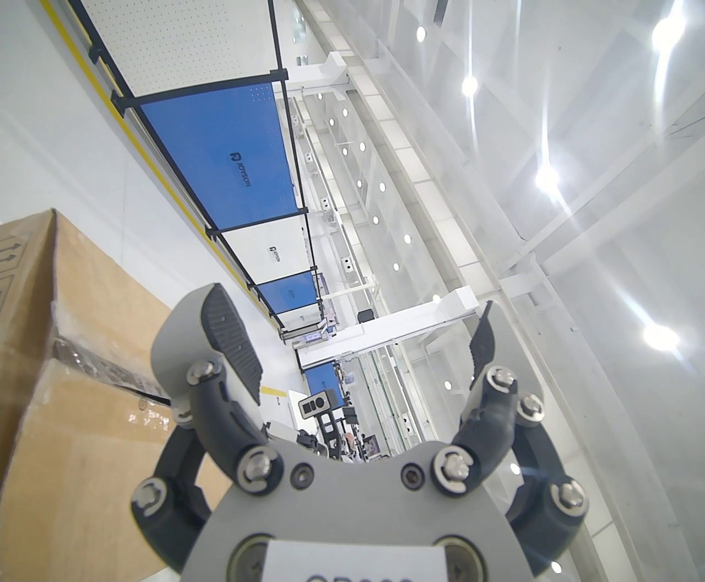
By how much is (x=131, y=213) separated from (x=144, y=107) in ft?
2.56

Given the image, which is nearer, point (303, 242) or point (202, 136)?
point (202, 136)

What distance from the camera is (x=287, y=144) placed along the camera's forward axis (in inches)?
91.19

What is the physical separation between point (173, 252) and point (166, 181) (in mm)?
648

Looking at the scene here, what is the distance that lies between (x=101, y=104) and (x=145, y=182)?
0.51 m

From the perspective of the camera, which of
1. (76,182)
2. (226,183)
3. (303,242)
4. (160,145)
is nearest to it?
(76,182)

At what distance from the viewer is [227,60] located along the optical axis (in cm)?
163.5

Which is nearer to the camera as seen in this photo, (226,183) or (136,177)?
(136,177)

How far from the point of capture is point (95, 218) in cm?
127.9

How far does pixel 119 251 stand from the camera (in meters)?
1.42

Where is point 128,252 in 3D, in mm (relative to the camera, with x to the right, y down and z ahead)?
(-1366, -229, 1489)

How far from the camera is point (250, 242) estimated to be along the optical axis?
325.0 centimetres

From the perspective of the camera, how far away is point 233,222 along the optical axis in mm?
2899

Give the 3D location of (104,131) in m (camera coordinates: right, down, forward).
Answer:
(-1.553, -0.966, 1.478)

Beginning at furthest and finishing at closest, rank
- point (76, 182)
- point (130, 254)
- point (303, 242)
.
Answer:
point (303, 242) → point (130, 254) → point (76, 182)

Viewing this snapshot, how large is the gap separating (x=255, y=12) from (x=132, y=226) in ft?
4.95

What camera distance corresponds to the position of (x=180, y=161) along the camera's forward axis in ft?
6.92

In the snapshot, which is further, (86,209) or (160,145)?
(160,145)

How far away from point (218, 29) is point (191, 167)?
1.05 m

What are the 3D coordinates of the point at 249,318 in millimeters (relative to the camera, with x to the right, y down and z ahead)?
(-1597, 395, 3795)

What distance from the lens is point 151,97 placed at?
166.3 centimetres

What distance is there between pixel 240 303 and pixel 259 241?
0.89 meters

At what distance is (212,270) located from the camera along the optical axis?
2.75m
